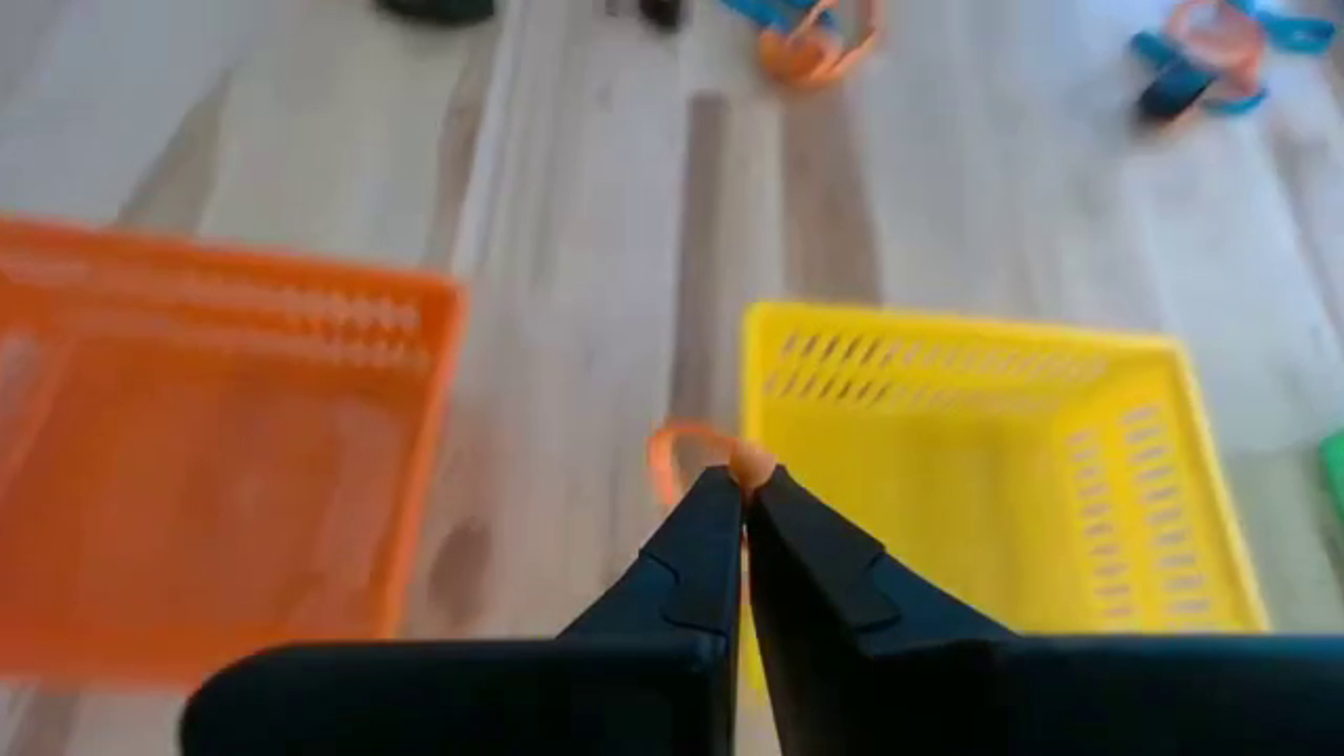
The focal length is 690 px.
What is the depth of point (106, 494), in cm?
21.1
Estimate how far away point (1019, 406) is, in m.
0.257
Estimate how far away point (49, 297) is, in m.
0.214
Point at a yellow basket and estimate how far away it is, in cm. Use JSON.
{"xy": [1004, 444], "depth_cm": 26.3}
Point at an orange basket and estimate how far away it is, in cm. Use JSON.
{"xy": [225, 374], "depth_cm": 23.1}
